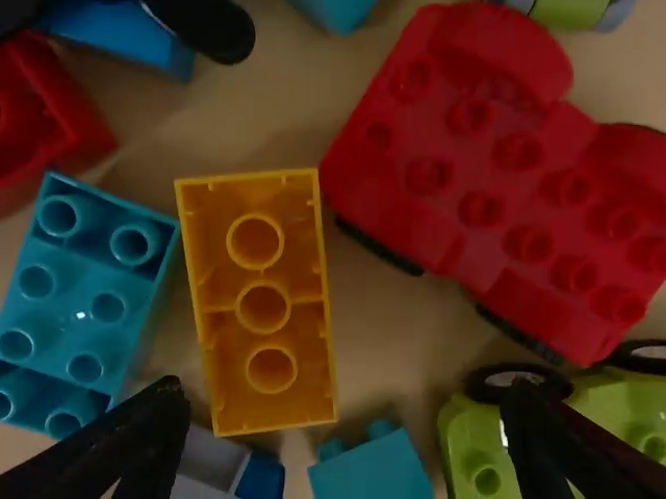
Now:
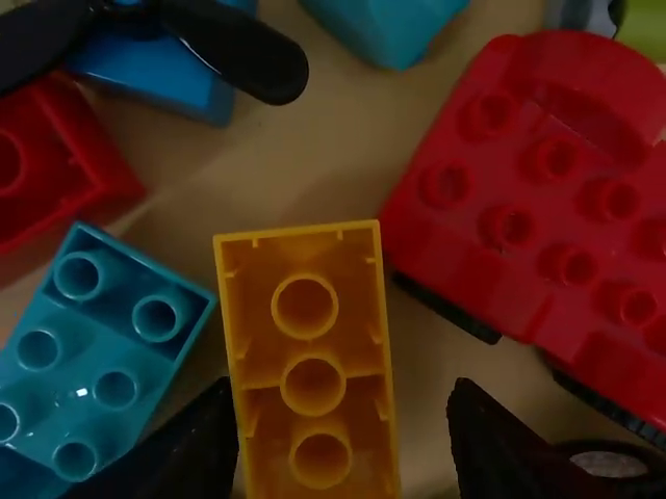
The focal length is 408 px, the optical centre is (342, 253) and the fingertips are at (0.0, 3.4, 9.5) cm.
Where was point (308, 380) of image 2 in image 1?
[261, 305]
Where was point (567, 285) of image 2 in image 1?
[480, 226]
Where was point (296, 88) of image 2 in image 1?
[243, 49]
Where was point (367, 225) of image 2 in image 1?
[307, 172]
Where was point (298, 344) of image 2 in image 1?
[250, 274]
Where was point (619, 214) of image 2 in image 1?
[527, 166]
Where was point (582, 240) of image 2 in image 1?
[492, 189]
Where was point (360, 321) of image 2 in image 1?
[304, 256]
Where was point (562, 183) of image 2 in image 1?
[476, 138]
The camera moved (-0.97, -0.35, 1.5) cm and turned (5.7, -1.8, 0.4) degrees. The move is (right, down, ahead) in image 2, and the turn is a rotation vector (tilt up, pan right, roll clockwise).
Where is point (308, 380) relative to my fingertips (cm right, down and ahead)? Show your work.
In image 1: (261, 305)
Lens distortion: small
Corrected for the turn = (261, 305) rotated by (-5.7, 1.8, -0.4) degrees = (273, 347)
Parallax in x = 273 - 308 = -35 px
Pixels from centre = 273 - 342 = -69 px
Depth = (focal length * move right - pixels from centre * move ahead) / parallax = (408 * (-0.97) - (-69) * 1.5) / (-35) = (-395.76 - (-103.5)) / (-35) = -292.26 / (-35) = 8.4 cm
Right of the camera = (x - centre x) * depth / focal length = (308 - 342) * 8.4 / 408 = -0.7 cm
Down from the camera = (y - centre y) * depth / focal length = (380 - 253) * 8.4 / 408 = 2.6 cm
From the fingertips = (right, down, depth) - fingertips = (-0.7, 2.6, 8.4) - (0.0, 3.4, 9.5) = (-0.7, -0.8, -1.1) cm
Between the fingers? maybe
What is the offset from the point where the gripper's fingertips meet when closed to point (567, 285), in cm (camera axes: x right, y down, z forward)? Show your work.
In image 1: (480, 226)
Lens distortion: small
Corrected for the turn = (480, 226) rotated by (-5.7, 1.8, -0.4) degrees = (494, 266)
Parallax in x = 494 - 567 = -73 px
Pixels from centre = 494 - 342 = 152 px
Depth = (focal length * move right - pixels from centre * move ahead) / parallax = (408 * (-0.97) - 152 * 1.5) / (-73) = (-395.76 - 228) / (-73) = -623.76 / (-73) = 8.5 cm
Right of the camera = (x - centre x) * depth / focal length = (567 - 342) * 8.5 / 408 = 4.7 cm
Down from the camera = (y - centre y) * depth / focal length = (285 - 253) * 8.5 / 408 = 0.7 cm
From the fingertips = (right, down, depth) - fingertips = (4.7, 0.7, 8.5) - (0.0, 3.4, 9.5) = (4.7, -2.7, -1.0) cm
Between the fingers? no
